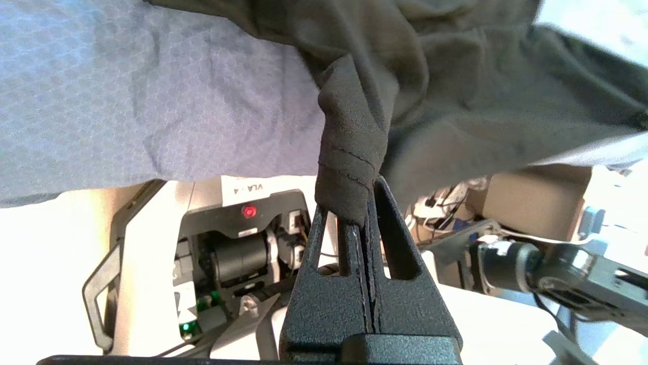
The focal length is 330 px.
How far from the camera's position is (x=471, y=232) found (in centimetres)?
57.7

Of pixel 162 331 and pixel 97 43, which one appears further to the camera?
pixel 162 331

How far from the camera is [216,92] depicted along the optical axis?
0.826 feet

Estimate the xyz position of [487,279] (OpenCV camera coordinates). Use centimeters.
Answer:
(28.4, 15.6, 56.5)

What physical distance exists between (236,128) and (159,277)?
1.476 feet

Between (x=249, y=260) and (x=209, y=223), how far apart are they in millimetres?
154

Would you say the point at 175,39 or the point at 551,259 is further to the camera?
the point at 551,259

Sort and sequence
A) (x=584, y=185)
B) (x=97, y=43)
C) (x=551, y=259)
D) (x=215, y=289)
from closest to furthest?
(x=97, y=43)
(x=551, y=259)
(x=215, y=289)
(x=584, y=185)

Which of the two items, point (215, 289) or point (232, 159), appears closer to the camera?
point (232, 159)

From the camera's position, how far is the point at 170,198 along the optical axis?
0.543 meters

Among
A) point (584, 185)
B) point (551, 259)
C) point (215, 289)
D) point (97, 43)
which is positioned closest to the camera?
point (97, 43)

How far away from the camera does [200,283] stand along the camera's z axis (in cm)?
68.0

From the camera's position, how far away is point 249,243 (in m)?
0.712

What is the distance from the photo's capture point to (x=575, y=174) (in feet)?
3.323

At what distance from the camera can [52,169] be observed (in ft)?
0.756

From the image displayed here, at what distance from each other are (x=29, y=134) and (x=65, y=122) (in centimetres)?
2.0

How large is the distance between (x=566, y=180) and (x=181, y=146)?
1.174 m

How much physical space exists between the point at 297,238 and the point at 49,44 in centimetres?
59.7

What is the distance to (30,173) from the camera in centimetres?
22.6

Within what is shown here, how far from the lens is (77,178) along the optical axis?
0.247 meters

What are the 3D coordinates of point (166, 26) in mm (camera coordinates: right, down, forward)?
(-105, -109, 218)

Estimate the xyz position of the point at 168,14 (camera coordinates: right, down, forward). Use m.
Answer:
(-0.104, -0.117, 0.218)

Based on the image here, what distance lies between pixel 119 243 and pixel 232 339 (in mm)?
315
